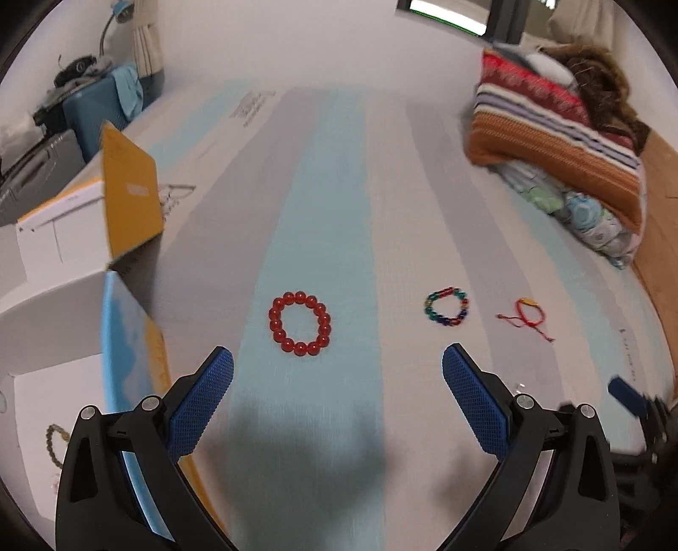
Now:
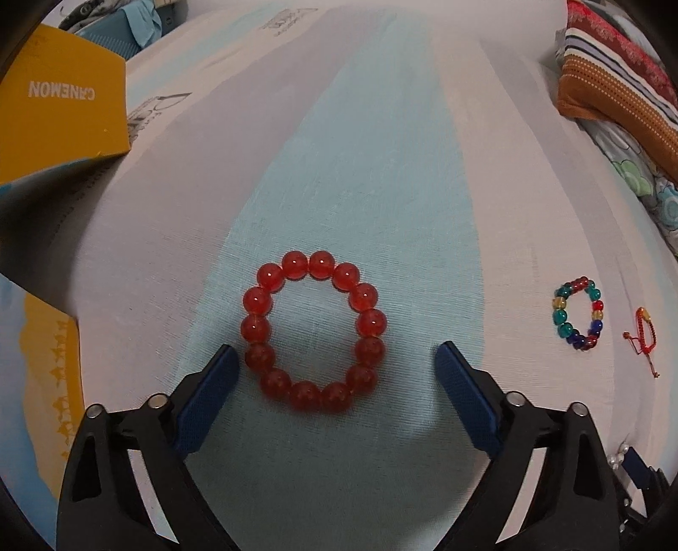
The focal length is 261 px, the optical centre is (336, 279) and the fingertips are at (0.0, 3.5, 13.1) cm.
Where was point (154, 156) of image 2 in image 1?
[187, 237]
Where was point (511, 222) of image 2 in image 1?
[400, 265]
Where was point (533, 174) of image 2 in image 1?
[425, 230]
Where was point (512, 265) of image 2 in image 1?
[398, 288]
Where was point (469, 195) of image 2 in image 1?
[373, 255]
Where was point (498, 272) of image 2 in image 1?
[389, 292]
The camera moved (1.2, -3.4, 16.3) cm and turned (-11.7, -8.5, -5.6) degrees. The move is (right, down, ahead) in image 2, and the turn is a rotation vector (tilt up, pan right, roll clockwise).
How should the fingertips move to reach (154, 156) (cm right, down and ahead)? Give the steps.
In image 1: (187, 237)
Lens distortion: too large to triangulate
Depth: about 17.3 cm
Right of the camera: about -16.4 cm
Down from the camera: about -11.1 cm
From the fingertips = (right, down, depth) - fingertips = (-16.4, -11.1, 17.3) - (0.0, 3.5, 13.1) = (-16.4, -14.6, 4.2) cm
If I closed now, would that point be between the fingertips? no
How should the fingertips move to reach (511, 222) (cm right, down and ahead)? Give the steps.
In image 1: (400, 265)
Lens distortion: too large to triangulate
Depth: about 15.9 cm
Right of the camera: about 13.0 cm
Down from the camera: about -4.2 cm
From the fingertips = (right, down, depth) - fingertips = (13.0, -4.2, 15.9) - (0.0, 3.5, 13.1) = (13.0, -7.7, 2.8) cm
If I closed now, would that point be between the fingertips? no
